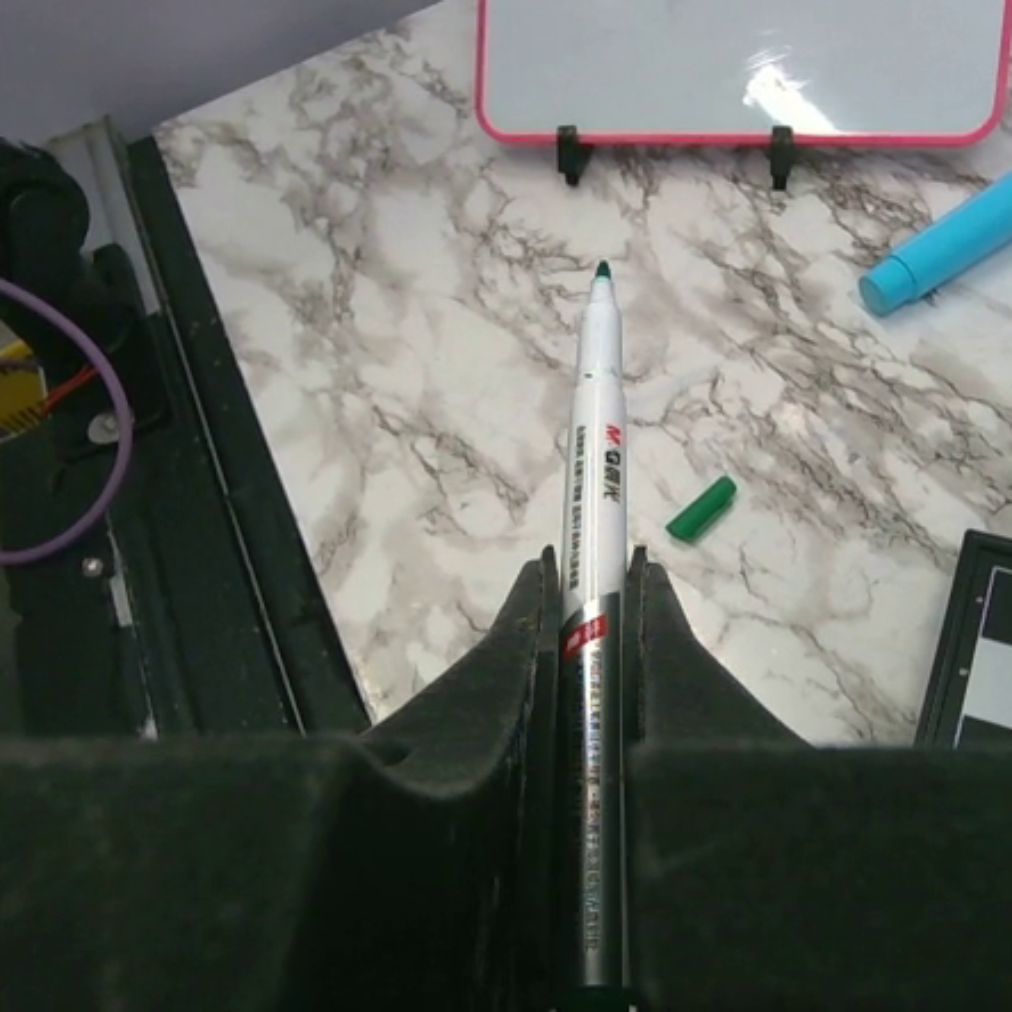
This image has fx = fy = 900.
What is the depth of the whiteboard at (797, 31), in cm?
58.8
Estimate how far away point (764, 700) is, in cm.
40.4
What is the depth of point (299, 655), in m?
0.455
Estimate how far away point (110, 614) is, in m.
0.477
